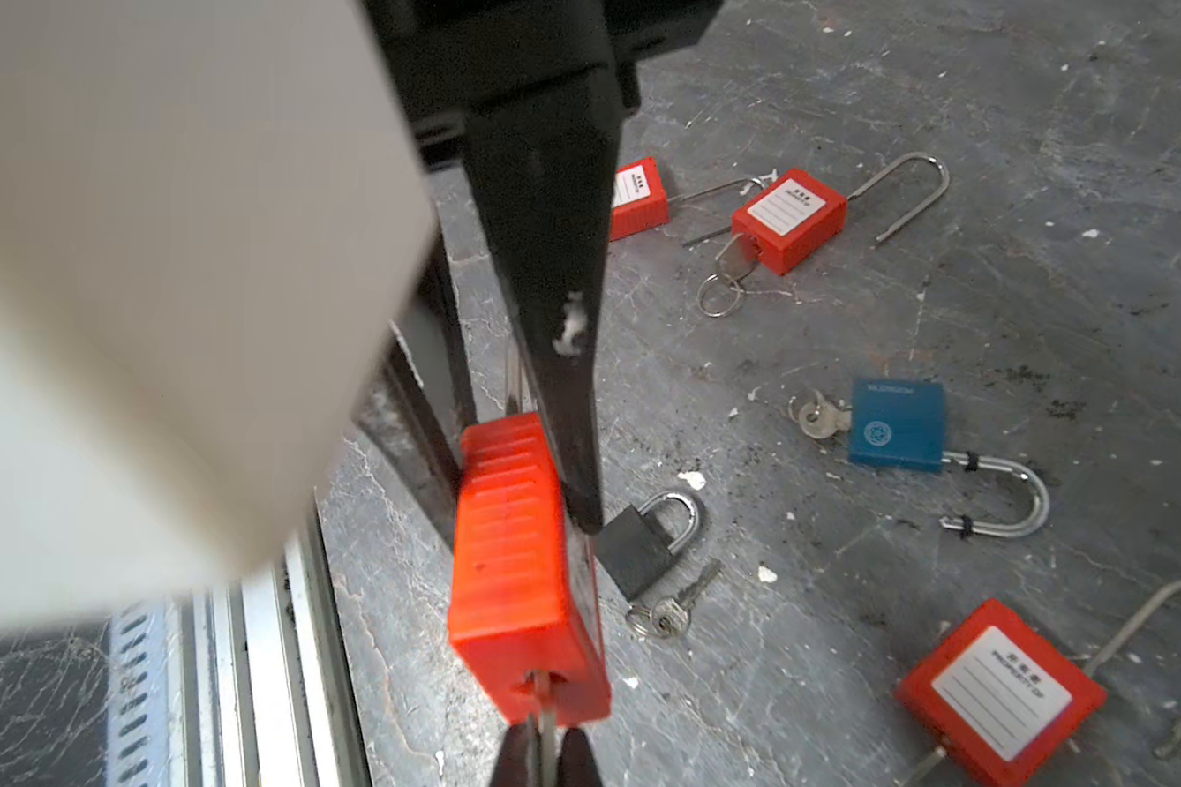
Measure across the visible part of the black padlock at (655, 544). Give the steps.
Real size ≈ 3.1 cm
Opposite edges: (626, 509), (673, 564)
Size in pixels = √((673 − 626)² + (564 − 509)²) = 72 px
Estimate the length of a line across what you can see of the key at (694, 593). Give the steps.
Real size ≈ 4.0 cm
Opposite edges: (655, 633), (721, 566)
Size in pixels = √((721 − 655)² + (633 − 566)²) = 94 px
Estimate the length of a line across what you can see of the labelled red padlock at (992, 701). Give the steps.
Real size ≈ 6.2 cm
Opposite edges: (917, 779), (1049, 644)
Size in pixels = √((1049 − 917)² + (779 − 644)²) = 189 px
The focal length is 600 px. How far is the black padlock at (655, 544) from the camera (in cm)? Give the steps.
Distance = focal length × real size / size in pixels = 600 × 3.1 / 72 = 25.8 cm
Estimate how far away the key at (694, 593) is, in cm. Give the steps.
Distance = focal length × real size / size in pixels = 600 × 4.0 / 94 = 25.5 cm
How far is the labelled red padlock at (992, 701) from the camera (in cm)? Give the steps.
Distance = focal length × real size / size in pixels = 600 × 6.2 / 189 = 19.7 cm
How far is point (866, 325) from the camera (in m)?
0.296
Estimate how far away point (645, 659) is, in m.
0.255
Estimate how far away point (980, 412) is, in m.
0.259
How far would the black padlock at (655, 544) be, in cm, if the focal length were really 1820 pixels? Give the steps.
Distance = focal length × real size / size in pixels = 1820 × 3.1 / 72 = 78.4 cm
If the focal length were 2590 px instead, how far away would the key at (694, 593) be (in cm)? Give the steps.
Distance = focal length × real size / size in pixels = 2590 × 4.0 / 94 = 110.2 cm
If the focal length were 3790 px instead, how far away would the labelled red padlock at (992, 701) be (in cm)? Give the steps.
Distance = focal length × real size / size in pixels = 3790 × 6.2 / 189 = 124.3 cm
